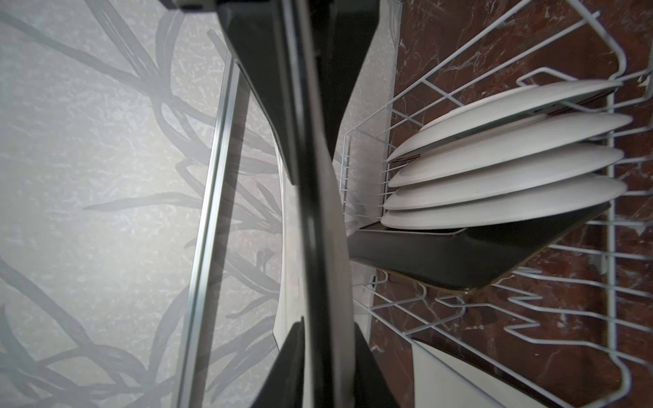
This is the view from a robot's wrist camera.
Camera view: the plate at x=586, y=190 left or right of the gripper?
Right!
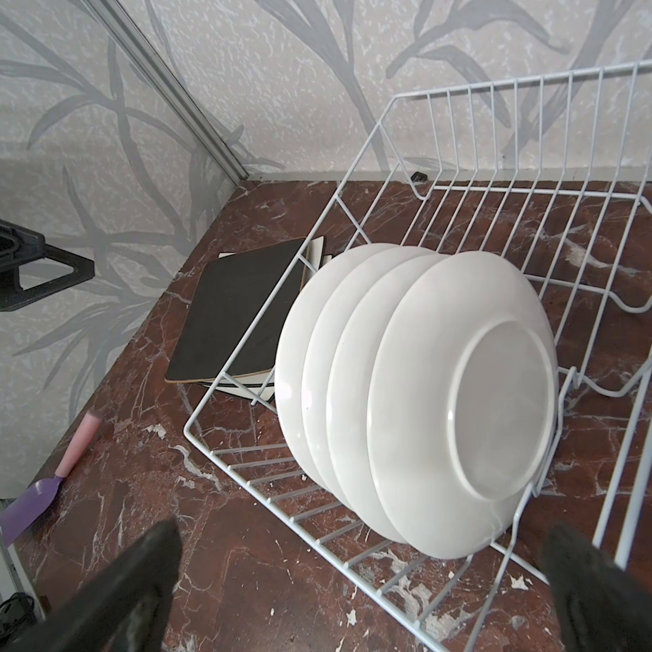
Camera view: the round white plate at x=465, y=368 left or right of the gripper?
Right!
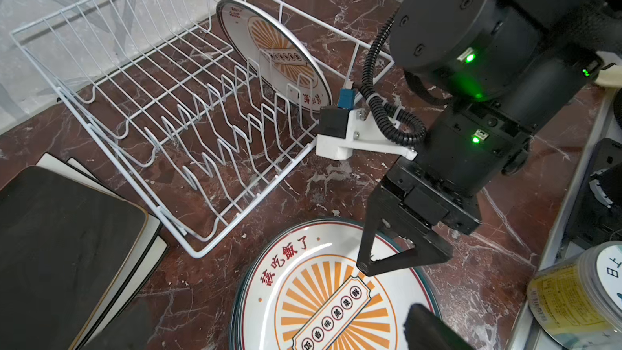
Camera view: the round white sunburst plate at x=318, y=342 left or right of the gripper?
Right!
